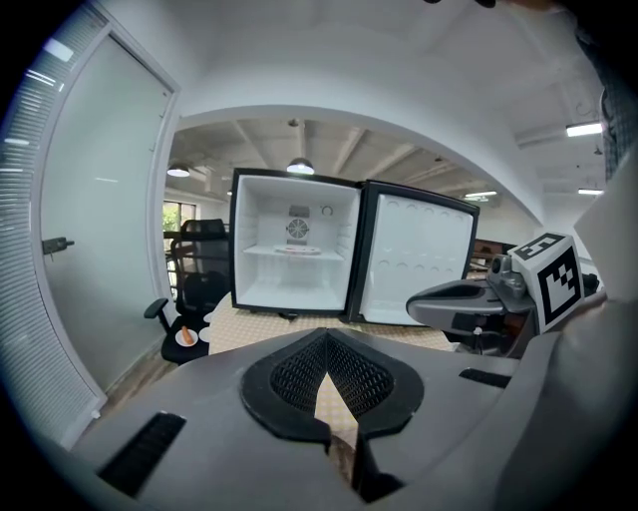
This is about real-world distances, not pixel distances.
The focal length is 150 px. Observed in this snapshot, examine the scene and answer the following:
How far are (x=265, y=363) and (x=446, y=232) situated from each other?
1.833 ft

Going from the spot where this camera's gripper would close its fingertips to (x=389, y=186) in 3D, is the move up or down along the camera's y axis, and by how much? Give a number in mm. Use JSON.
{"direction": "up", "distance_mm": 250}

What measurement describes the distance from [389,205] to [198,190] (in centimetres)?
591.3

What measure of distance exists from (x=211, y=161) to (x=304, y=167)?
3.791 metres

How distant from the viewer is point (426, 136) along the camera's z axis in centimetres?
111.8

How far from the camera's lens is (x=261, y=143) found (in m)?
3.582

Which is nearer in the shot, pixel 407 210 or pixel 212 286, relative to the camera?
pixel 407 210

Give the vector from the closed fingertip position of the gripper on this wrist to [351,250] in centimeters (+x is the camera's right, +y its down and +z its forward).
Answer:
(8.8, -6.8, 37.7)

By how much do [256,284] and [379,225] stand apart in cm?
53.0

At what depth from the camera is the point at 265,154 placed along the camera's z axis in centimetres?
403.7

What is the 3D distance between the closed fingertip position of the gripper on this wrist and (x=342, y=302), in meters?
0.438

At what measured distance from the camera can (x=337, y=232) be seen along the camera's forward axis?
654mm

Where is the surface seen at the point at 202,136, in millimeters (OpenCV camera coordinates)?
(-3235, -3214, 2809)

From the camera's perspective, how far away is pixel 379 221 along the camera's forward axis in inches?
16.22

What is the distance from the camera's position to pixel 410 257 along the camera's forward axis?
430 millimetres

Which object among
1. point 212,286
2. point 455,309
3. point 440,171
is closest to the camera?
point 455,309

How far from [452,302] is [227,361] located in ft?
0.636

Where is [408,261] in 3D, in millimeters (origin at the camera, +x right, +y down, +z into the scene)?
(268, 23, 432)

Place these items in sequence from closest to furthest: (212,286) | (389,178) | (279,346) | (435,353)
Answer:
(435,353) < (279,346) < (212,286) < (389,178)

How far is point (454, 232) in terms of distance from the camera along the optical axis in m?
0.398

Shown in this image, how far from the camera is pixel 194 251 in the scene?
3.165ft

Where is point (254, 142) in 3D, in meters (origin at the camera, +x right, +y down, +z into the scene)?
(-1.884, -3.142, 3.436)

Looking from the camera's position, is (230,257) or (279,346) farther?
(230,257)

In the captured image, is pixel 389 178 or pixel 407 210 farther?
pixel 389 178

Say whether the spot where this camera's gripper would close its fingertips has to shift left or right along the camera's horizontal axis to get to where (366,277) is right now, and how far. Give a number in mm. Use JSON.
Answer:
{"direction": "right", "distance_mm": 128}

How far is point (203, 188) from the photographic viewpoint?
4.072 metres

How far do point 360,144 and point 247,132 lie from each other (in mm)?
3063
